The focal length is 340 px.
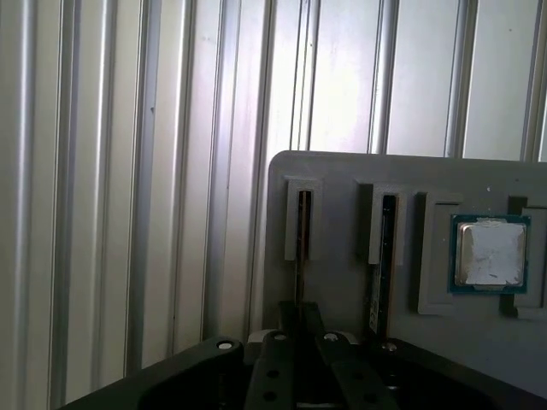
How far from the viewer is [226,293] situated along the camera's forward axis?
0.559ft

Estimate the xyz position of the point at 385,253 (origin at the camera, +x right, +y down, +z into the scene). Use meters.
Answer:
(0.051, 0.021, 0.155)

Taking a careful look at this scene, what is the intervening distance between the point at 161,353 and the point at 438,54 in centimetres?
20.4

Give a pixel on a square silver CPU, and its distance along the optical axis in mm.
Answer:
(489, 254), 150 mm

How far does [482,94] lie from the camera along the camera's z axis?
0.538ft

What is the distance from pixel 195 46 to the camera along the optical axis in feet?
0.542

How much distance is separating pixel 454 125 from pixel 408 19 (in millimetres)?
57

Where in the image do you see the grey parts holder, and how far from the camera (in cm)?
[342, 175], 16.0 cm

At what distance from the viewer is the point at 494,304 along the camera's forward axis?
164 millimetres

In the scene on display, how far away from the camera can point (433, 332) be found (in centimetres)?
16.5

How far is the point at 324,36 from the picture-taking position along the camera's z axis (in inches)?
6.47

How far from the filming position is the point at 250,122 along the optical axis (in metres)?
0.166

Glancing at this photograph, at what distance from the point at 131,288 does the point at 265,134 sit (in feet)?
0.339

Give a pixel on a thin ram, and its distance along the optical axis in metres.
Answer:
(300, 256), 0.157 metres

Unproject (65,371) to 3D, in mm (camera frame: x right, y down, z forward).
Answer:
(-109, 85, 174)

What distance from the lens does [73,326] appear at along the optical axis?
0.567ft

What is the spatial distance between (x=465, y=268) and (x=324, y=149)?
85mm
